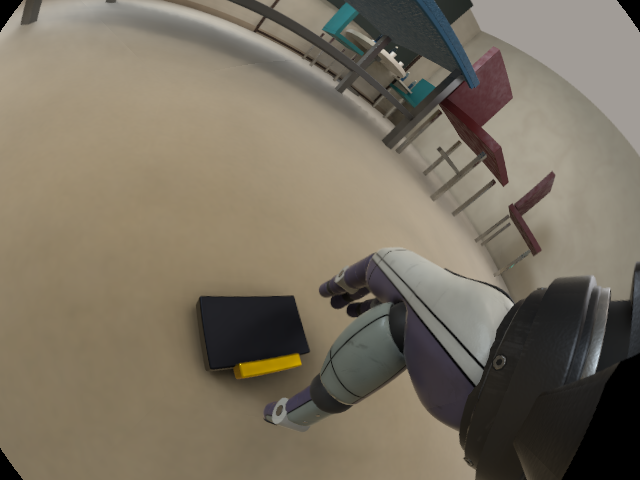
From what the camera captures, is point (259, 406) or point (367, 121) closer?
point (259, 406)

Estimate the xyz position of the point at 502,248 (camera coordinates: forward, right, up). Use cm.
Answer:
(217.5, 221.0, -10.3)

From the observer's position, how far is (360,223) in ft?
1.486

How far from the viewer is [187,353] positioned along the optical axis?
14.7 centimetres

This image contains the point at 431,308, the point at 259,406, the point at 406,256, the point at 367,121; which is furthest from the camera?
the point at 367,121

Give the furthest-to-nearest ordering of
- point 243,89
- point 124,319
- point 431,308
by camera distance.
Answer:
point 243,89, point 124,319, point 431,308

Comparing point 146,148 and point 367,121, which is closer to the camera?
point 146,148

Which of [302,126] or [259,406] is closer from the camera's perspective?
[259,406]

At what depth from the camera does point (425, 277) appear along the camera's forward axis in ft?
0.258

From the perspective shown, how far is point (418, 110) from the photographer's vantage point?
1.118 meters

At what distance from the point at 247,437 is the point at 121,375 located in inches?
4.30

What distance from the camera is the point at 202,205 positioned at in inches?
9.45

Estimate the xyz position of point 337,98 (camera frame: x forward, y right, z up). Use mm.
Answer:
(1378, 121, 976)

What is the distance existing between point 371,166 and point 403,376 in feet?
2.197

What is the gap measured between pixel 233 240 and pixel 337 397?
0.204 m

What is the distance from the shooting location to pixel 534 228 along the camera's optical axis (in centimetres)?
186.5

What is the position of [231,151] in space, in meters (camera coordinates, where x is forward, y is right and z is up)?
(0.329, -0.141, 0.141)

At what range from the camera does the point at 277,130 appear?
0.475 metres

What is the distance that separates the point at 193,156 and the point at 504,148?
3388mm

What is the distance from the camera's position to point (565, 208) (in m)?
1.542

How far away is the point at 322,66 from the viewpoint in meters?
2.517

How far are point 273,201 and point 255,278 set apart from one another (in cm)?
13.2

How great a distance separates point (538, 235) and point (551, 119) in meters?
1.587
